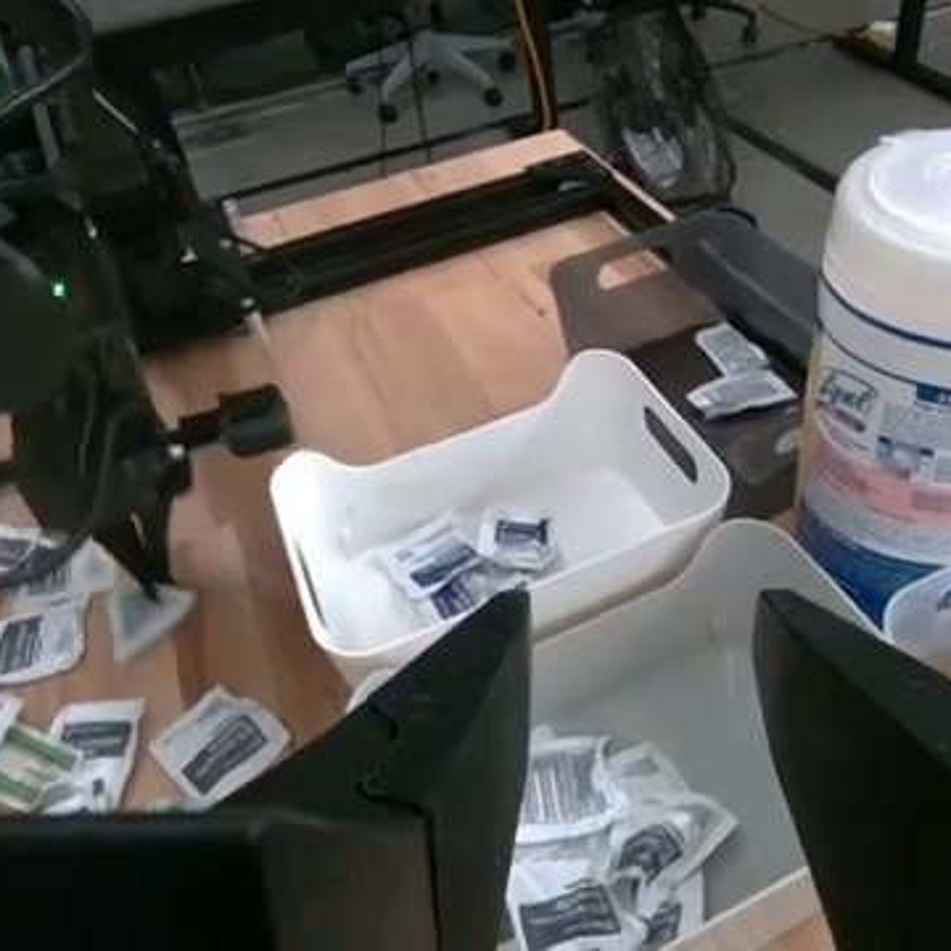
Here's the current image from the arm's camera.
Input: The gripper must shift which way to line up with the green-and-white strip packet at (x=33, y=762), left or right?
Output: left
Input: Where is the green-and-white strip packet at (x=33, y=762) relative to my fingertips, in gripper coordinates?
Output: left 26.7 cm, down 21.2 cm, forward 23.1 cm
